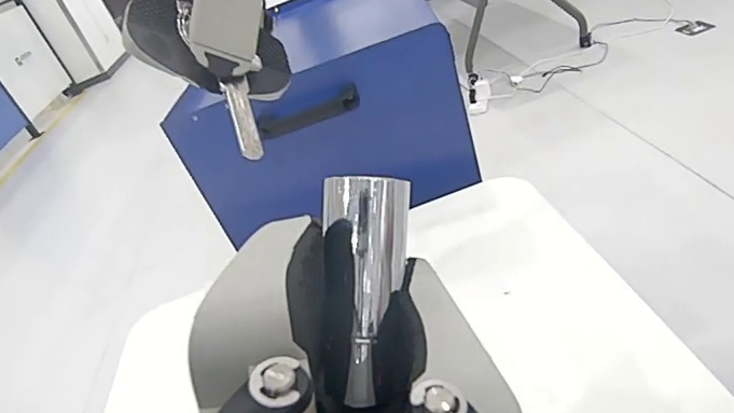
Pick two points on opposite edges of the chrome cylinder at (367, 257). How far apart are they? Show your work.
True size: about 5.3 cm
Endpoints: (367, 176), (367, 405)
Apparent size = 405 - 176 = 229 px
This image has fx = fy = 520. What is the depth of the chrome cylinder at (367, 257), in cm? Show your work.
Depth = focal length * true size / apparent size = 520 * 5.3 / 229 = 12.0 cm
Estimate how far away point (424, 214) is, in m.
0.71
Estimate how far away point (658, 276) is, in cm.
128.1
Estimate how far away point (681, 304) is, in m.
1.20
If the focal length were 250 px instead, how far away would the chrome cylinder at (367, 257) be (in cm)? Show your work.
Depth = focal length * true size / apparent size = 250 * 5.3 / 229 = 5.8 cm
